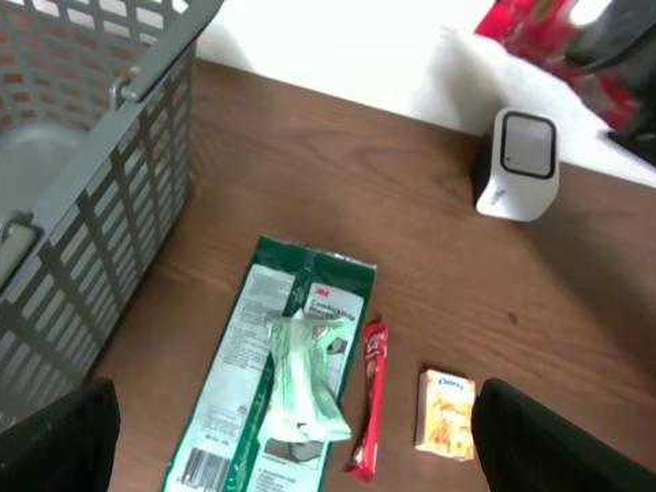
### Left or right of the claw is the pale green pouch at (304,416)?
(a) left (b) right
b

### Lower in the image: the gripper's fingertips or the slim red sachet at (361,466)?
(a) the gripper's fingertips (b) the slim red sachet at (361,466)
b

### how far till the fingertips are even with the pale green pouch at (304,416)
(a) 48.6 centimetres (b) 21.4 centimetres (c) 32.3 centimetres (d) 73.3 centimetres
b

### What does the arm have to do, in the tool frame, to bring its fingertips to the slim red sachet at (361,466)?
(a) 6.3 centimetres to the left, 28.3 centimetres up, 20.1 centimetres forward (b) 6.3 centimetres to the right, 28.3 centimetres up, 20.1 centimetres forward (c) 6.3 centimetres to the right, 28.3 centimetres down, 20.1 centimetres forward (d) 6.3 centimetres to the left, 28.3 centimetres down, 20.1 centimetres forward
c

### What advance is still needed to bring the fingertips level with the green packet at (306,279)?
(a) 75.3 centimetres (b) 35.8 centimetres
b

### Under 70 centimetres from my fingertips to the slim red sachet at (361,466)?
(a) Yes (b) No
a

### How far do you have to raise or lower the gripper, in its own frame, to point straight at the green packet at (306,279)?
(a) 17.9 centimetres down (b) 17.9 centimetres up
a

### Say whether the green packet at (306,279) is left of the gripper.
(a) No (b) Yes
a

